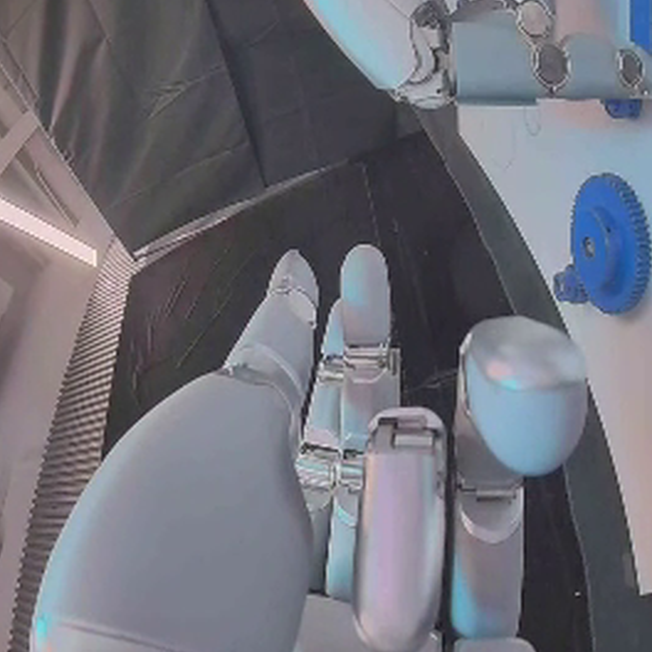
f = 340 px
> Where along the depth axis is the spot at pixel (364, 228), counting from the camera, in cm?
103.3
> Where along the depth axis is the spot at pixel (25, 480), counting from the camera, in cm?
105.1
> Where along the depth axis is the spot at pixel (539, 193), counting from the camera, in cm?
24.1
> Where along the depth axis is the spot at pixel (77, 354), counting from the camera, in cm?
132.9
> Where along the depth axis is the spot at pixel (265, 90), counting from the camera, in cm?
108.3
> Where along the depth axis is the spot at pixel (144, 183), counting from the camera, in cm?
119.9
